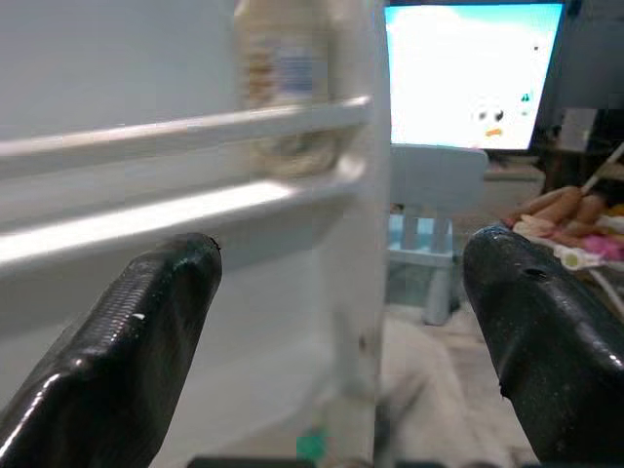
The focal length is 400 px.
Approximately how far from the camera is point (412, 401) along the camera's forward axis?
3.597 feet

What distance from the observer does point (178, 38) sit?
0.247 meters

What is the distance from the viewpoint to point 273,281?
14.03 inches

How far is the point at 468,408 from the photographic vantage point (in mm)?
1065

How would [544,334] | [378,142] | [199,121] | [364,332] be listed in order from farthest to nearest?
1. [364,332]
2. [378,142]
3. [199,121]
4. [544,334]

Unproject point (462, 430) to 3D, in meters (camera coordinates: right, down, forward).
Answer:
(0.379, 0.502, 1.004)

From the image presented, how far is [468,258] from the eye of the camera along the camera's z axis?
3.94 inches

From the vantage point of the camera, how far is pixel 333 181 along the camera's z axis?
277 millimetres

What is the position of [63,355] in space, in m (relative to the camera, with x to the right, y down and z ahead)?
(-0.036, 0.017, 0.056)

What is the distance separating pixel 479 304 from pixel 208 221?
0.189 metres

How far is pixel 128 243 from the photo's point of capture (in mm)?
228

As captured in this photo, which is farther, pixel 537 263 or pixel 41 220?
pixel 41 220

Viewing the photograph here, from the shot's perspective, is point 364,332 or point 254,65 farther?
point 364,332

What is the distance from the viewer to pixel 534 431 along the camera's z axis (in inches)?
2.83

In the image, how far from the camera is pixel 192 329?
3.31 inches

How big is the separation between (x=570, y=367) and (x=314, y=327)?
347mm

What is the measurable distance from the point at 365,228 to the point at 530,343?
232 mm

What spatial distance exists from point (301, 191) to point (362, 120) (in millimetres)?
62

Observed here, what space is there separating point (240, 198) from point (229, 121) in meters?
0.060

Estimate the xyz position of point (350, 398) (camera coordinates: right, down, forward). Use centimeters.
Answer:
(3.7, 16.7, 40.2)

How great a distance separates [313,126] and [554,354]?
0.682ft

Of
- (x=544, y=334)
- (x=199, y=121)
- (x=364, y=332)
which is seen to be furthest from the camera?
(x=364, y=332)

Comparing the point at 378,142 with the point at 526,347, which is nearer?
the point at 526,347
